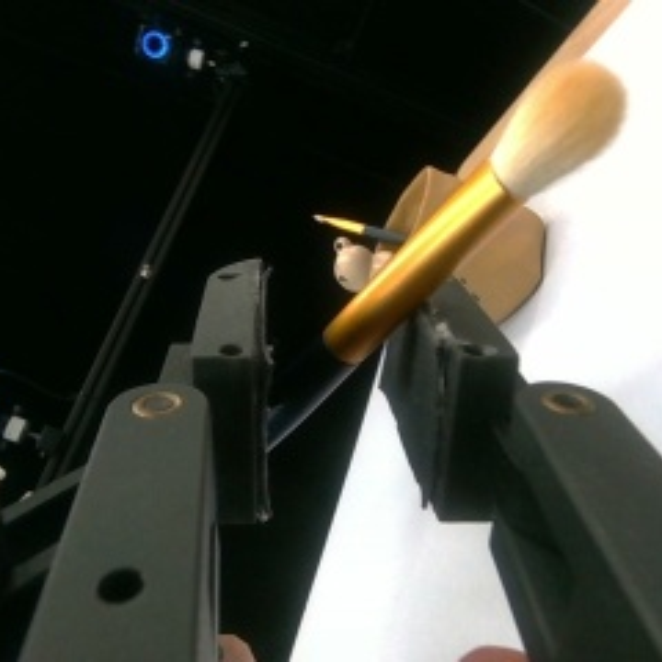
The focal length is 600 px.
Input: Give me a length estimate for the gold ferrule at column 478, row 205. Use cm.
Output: 3.7 centimetres.
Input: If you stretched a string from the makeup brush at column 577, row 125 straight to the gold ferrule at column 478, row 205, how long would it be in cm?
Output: 1.6 centimetres.
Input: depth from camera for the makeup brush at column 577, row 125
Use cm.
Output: 7.3 centimetres.
